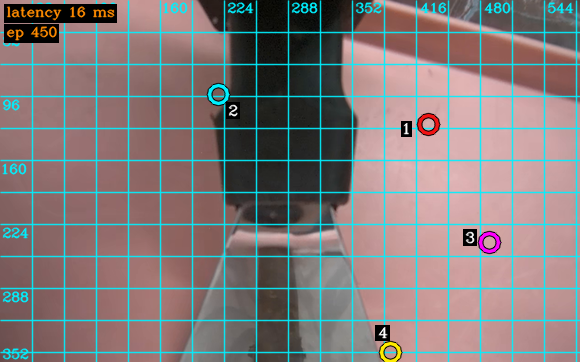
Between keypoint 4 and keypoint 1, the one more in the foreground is keypoint 4.
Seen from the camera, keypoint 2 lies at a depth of 115 mm.
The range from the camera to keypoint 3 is 104 mm.
